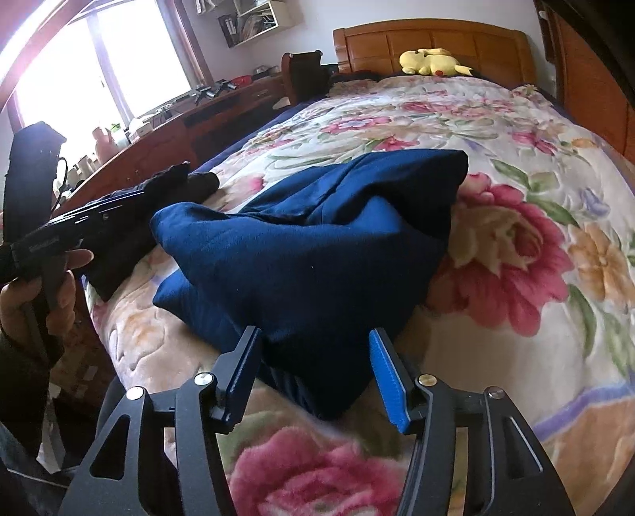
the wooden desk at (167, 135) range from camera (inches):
36.4
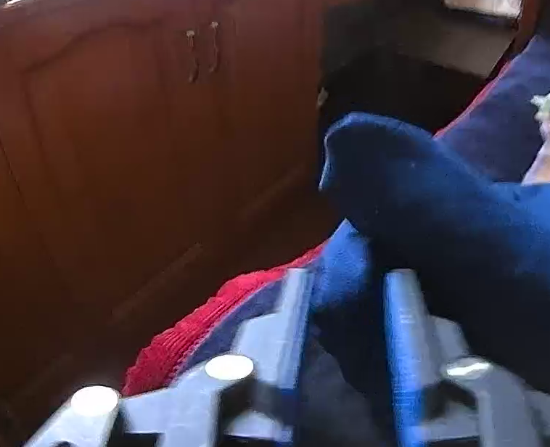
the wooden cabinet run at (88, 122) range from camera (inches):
24.0
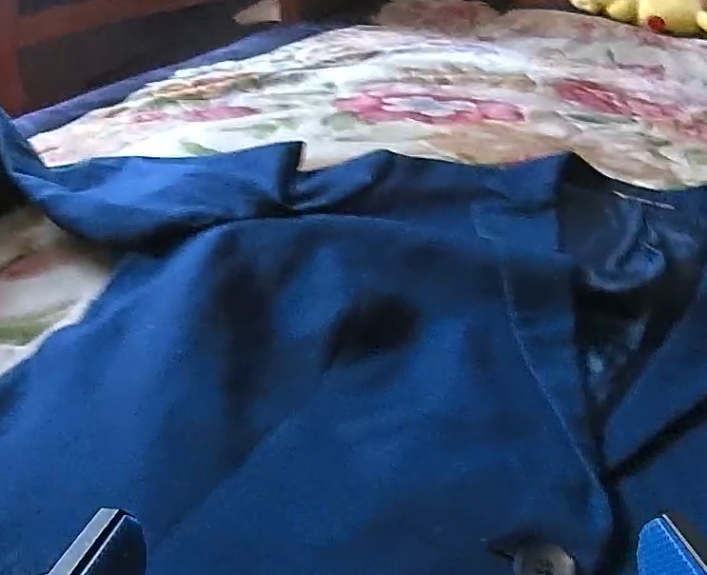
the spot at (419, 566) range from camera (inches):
6.0
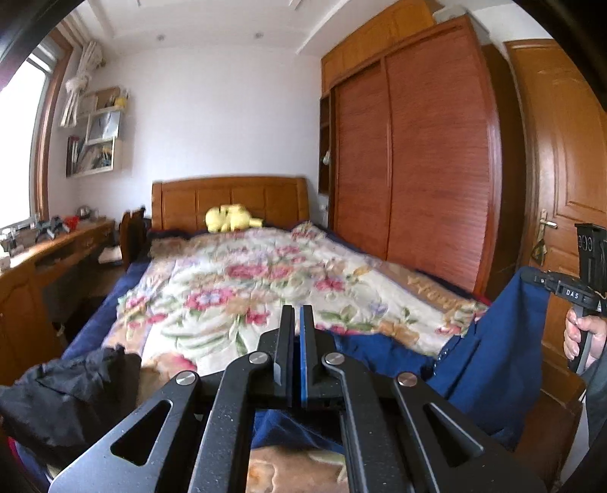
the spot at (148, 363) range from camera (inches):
17.9
